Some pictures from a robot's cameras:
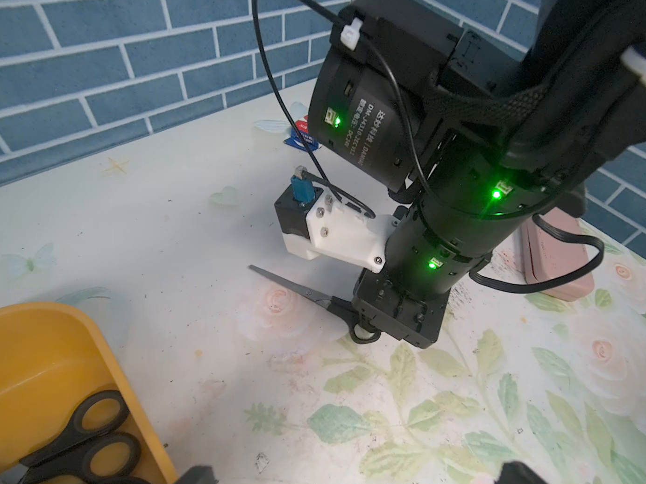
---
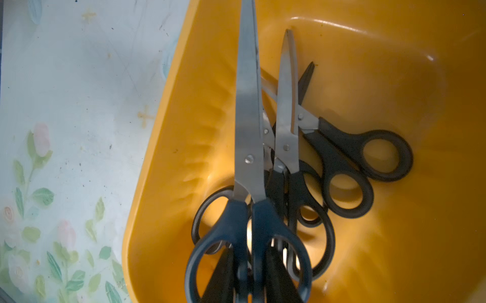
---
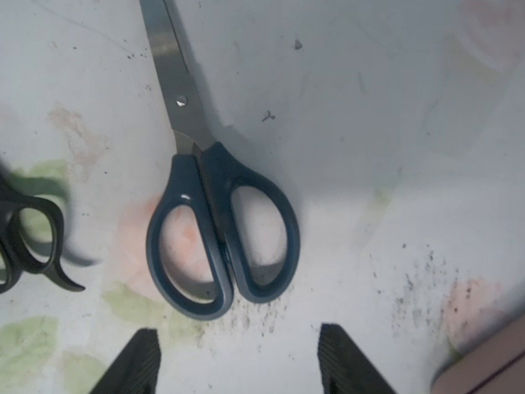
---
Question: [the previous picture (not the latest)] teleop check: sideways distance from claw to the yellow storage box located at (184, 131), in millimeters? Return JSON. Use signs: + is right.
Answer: {"right_mm": -45}

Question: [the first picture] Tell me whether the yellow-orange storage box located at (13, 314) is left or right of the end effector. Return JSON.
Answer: {"estimate": "left"}

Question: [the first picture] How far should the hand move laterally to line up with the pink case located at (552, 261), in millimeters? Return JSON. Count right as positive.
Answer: {"right_mm": 230}

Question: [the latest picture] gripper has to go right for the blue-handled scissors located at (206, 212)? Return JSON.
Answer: {"estimate": false}

